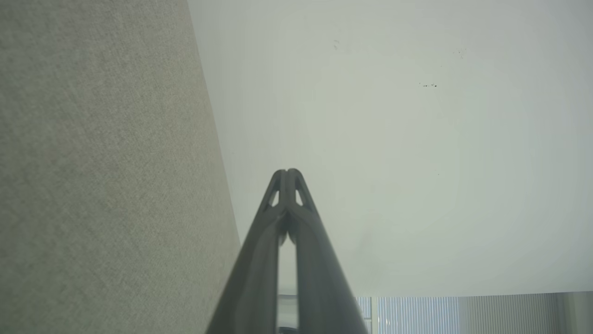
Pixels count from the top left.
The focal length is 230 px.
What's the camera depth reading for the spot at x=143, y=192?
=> Roughly 20.0 cm.
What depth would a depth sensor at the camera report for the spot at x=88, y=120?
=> Roughly 14.7 cm.
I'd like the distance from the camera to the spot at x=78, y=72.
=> Roughly 13.9 cm.
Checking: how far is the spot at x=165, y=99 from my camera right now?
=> Roughly 23.4 cm.
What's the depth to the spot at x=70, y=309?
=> Roughly 13.5 cm.
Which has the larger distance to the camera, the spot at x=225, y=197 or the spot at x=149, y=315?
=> The spot at x=225, y=197.
